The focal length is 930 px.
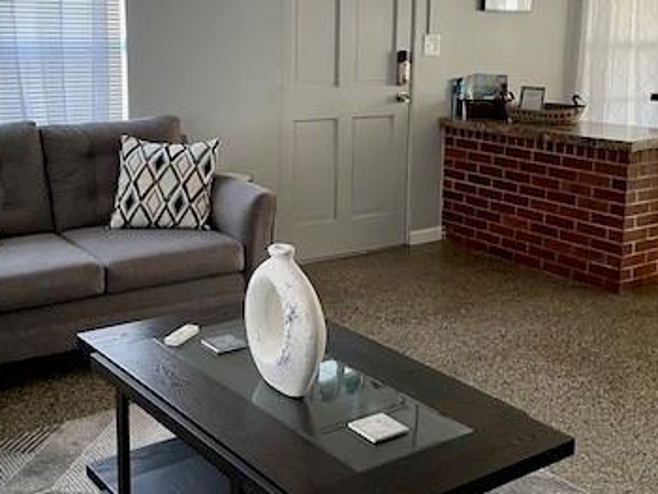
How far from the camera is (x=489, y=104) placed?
5.24 meters

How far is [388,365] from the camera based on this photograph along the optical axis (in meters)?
2.28

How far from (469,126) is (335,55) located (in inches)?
34.1

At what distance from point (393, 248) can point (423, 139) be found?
0.66m

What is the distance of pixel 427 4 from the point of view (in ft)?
16.8

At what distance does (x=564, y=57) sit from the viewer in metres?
5.82

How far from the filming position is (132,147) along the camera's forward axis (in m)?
3.89

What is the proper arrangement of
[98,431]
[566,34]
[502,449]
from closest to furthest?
[502,449], [98,431], [566,34]

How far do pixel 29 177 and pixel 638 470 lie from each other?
254 centimetres

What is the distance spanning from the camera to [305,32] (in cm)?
480

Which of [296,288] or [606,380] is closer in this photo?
[296,288]

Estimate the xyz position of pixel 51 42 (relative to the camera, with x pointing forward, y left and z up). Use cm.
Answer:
(405, 121, 90)

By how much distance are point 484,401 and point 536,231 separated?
2.99 m

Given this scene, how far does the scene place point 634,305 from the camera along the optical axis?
14.3 ft

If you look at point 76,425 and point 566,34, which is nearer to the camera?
point 76,425

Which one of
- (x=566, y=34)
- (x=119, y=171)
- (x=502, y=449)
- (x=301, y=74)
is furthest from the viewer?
(x=566, y=34)

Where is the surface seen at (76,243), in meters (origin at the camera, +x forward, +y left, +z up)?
(3.62, 0.97, 0.02)

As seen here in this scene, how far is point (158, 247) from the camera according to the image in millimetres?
3544

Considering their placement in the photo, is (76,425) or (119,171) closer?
(76,425)

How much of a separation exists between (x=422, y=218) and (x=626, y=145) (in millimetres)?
1485

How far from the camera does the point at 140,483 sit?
7.73ft

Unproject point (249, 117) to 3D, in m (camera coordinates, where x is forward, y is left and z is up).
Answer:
(4.70, 0.41, 0.66)

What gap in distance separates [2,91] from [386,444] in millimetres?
2800
